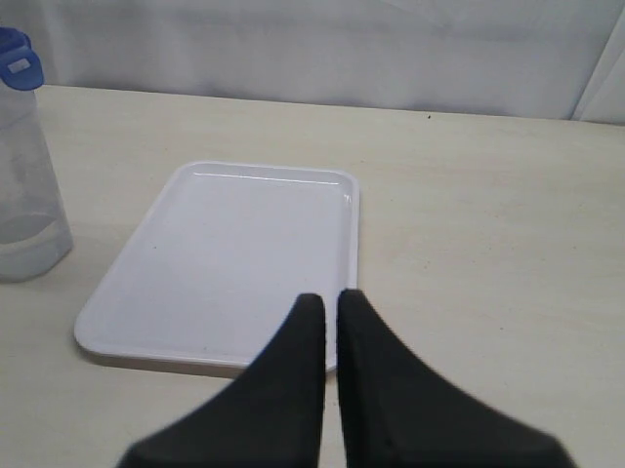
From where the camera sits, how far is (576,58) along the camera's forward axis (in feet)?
2.135

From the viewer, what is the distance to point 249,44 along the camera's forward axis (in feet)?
2.228

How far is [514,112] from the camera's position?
0.707m

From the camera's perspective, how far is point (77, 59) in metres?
0.716

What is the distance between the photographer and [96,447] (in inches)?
11.14

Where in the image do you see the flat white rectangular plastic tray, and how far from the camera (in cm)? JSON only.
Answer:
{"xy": [234, 253], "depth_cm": 42.5}

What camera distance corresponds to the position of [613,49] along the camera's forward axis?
0.632m

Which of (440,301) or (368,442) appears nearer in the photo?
(368,442)

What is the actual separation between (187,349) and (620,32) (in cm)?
64.5

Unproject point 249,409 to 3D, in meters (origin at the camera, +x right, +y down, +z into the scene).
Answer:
(-0.008, 0.027, 0.066)

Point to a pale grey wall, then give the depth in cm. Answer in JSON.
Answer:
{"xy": [293, 49], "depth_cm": 67.7}

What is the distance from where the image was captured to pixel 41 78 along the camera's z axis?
1.061 ft

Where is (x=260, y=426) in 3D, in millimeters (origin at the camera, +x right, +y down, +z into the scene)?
(-6, 27, 60)

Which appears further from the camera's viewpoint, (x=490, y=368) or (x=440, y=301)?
(x=440, y=301)

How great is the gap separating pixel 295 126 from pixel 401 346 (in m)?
0.585

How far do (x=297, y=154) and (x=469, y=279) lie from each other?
262 mm

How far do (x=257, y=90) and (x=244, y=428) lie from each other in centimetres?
69.6

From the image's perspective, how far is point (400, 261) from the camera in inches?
16.91

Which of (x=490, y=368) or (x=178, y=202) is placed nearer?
(x=490, y=368)
